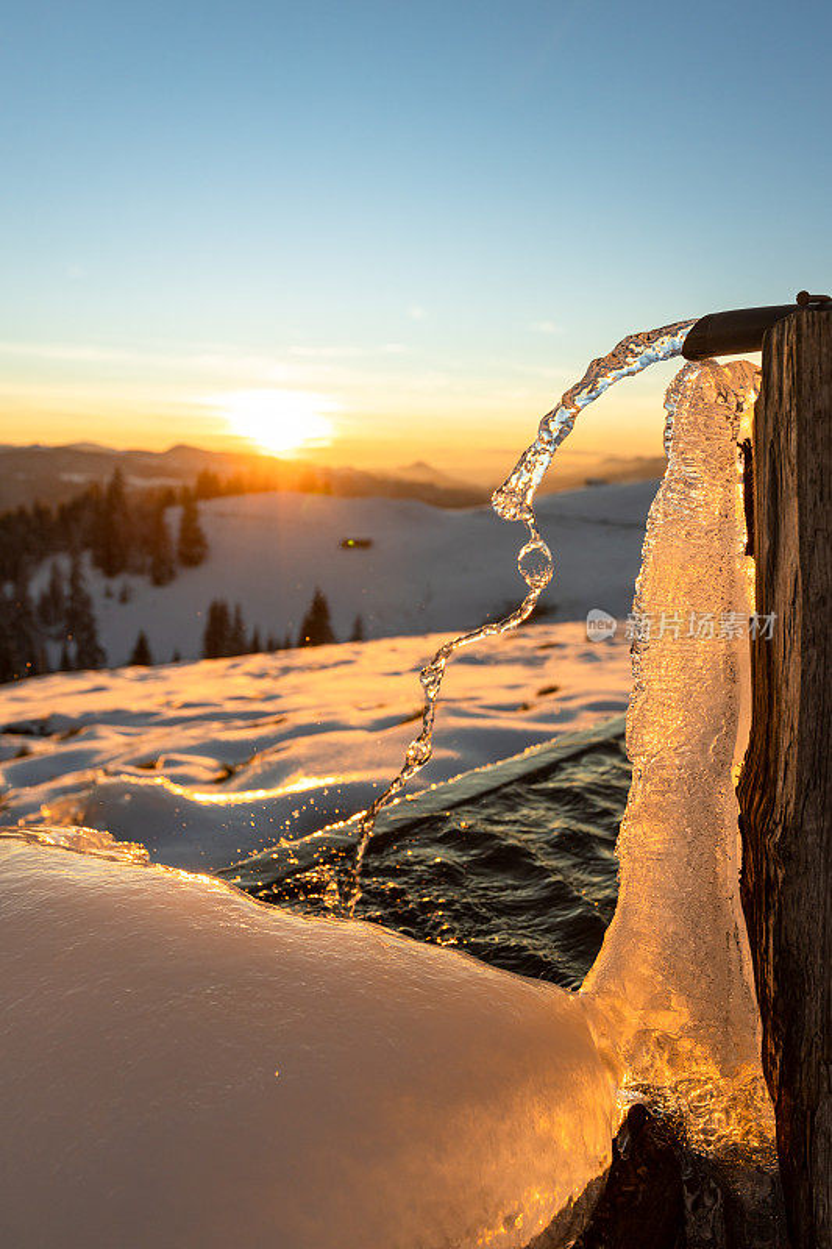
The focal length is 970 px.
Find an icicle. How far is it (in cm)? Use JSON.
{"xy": [684, 767], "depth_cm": 67.8}
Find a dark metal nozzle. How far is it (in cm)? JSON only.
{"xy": [742, 328], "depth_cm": 61.3}
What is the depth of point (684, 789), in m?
0.676
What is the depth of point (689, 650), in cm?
67.5
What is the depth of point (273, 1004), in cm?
56.8
